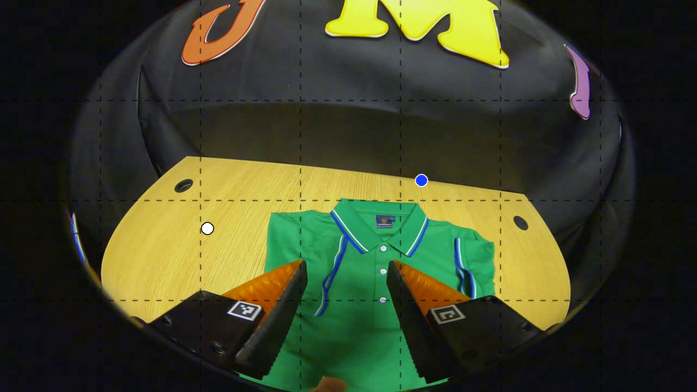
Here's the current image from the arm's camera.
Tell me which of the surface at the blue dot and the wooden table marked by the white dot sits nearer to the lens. the wooden table marked by the white dot
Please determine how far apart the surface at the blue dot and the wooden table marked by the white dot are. about 0.455 m
